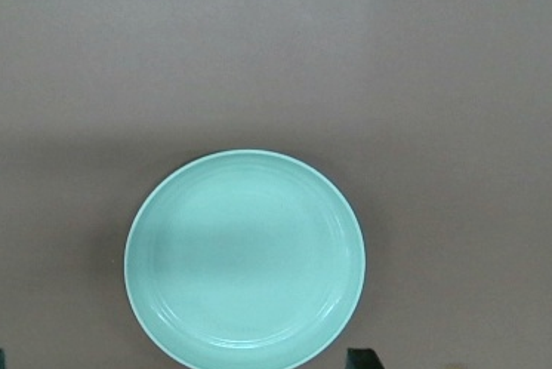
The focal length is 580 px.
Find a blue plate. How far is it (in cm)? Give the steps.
Location: (246, 264)
Edges: (125, 264), (364, 264)
Apparent size = 364 - 125 = 239 px
True size: about 19.7 cm
Depth = focal length * true size / apparent size = 580 * 19.7 / 239 = 47.8 cm
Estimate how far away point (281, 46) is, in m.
0.467
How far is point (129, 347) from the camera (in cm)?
50.5
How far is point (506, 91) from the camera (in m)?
0.479
